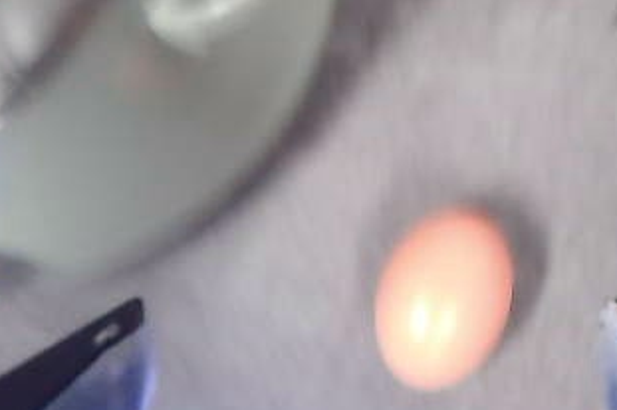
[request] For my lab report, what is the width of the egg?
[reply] About 4.6 cm
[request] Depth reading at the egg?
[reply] About 28.3 cm
